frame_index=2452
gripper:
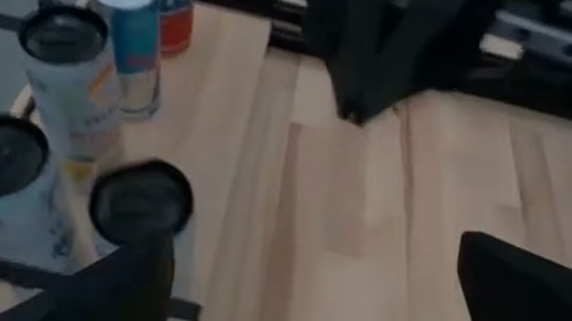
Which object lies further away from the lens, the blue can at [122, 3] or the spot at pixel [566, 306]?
the blue can at [122, 3]
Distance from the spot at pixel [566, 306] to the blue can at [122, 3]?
36.9cm
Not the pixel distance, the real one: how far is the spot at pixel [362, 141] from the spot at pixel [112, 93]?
31.2cm
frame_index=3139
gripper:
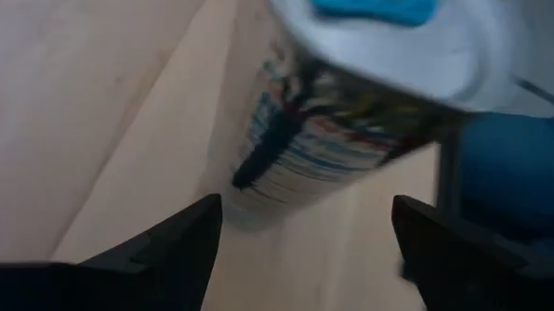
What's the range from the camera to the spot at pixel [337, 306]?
17.4cm
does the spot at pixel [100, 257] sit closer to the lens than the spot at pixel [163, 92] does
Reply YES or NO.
YES
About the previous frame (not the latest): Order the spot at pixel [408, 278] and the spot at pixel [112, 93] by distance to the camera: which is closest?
the spot at pixel [112, 93]
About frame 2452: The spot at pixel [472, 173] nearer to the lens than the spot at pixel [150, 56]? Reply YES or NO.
NO
